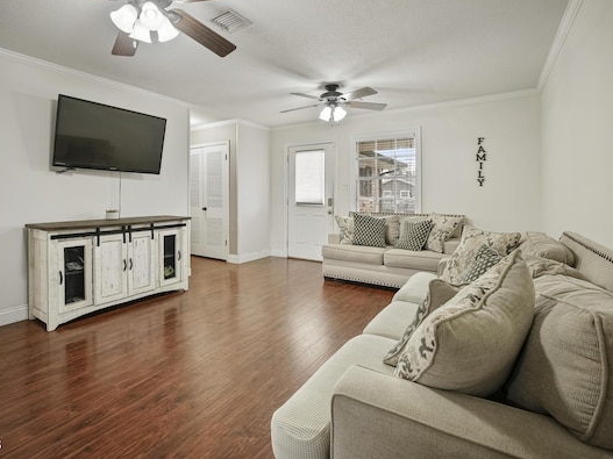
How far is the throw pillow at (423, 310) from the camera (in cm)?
127.1
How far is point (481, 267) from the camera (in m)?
1.83
